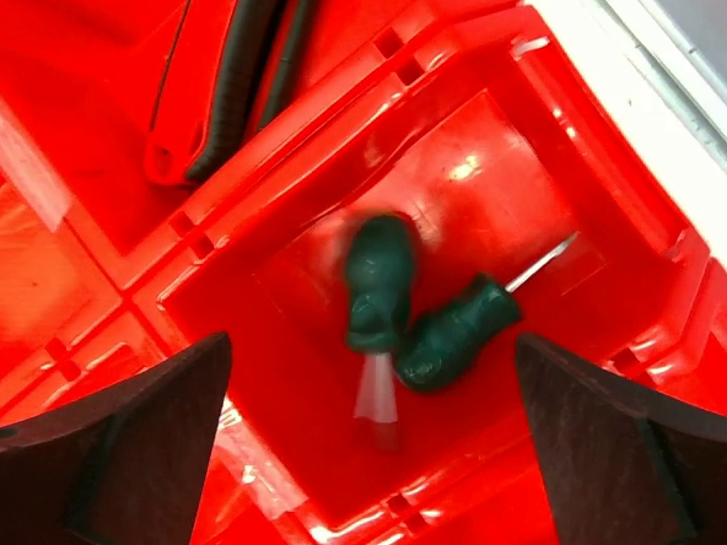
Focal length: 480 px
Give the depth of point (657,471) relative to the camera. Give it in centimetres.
7.4 cm
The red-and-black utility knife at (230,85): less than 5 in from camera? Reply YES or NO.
NO
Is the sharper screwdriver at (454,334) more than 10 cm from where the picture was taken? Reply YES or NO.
YES
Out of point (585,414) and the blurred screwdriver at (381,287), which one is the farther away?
the blurred screwdriver at (381,287)
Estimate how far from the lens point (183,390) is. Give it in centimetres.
11.6 cm
